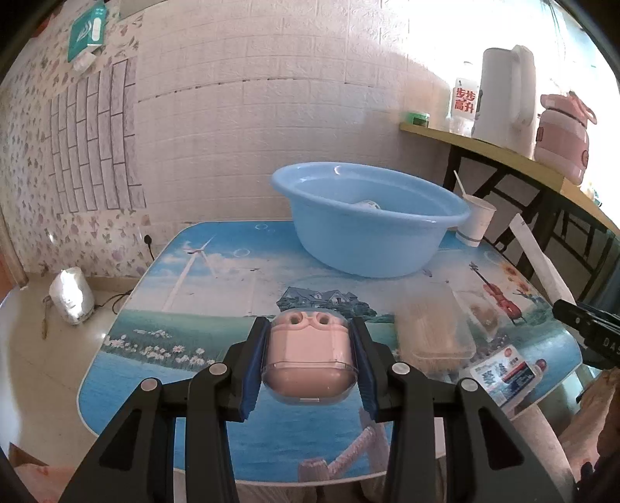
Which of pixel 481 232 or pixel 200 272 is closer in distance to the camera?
pixel 200 272

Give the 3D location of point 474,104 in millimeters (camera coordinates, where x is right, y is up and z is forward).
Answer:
(381, 364, 359)

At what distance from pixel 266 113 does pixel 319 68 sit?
8.35 inches

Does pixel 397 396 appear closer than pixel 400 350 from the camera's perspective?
Yes

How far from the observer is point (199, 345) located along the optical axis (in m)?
0.175

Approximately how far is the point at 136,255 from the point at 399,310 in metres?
1.040

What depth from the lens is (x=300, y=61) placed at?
1.657 ft

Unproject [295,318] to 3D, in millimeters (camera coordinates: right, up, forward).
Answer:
(-6, -25, 106)

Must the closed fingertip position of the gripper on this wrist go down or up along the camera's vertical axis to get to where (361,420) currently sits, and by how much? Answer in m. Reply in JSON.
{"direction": "down", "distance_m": 0.071}

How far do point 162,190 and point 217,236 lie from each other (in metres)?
0.563

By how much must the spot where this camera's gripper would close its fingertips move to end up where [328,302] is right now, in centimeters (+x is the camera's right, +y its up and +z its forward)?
(1.8, -0.5, 10.0)

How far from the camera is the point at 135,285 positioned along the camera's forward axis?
0.912 meters

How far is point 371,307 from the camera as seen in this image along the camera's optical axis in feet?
0.743

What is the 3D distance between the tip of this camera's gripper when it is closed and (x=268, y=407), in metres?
0.069

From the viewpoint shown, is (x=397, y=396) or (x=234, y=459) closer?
(x=397, y=396)

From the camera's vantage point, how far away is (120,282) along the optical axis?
2.943 ft

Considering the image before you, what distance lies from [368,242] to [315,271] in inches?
3.19

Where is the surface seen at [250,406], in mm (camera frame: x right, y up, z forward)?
(-21, -51, 72)

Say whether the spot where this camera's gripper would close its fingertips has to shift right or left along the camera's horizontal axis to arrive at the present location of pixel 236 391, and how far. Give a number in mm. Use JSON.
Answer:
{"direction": "left", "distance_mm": 24}

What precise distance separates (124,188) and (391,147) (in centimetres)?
96.3

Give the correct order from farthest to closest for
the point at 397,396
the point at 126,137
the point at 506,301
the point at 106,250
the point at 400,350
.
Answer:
the point at 106,250, the point at 126,137, the point at 506,301, the point at 400,350, the point at 397,396

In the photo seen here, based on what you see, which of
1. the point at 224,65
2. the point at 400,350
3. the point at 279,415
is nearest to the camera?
the point at 279,415

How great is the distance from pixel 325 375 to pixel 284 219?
745 mm

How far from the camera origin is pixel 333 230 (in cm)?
22.3

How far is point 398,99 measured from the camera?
57.7cm

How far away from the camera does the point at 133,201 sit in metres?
0.699

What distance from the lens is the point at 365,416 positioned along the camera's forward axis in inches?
5.26
